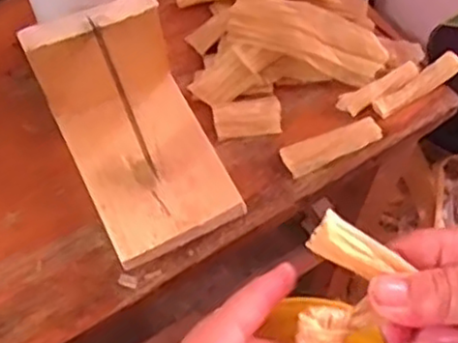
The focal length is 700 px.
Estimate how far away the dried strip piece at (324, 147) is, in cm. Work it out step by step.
Endpoints: (284, 165), (381, 129)
Actual span ≈ 6.4 cm
Apparent span = √((381 − 284)² + (165 − 129)²) = 103 px
Depth = focal length × actual span / apparent span = 700 × 6.4 / 103 = 43.5 cm
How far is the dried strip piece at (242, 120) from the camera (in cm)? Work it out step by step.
Endpoints: (213, 122), (281, 113)
Actual span ≈ 4.3 cm
Apparent span = √((281 − 213)² + (122 − 113)²) = 69 px
Depth = focal length × actual span / apparent span = 700 × 4.3 / 69 = 43.6 cm
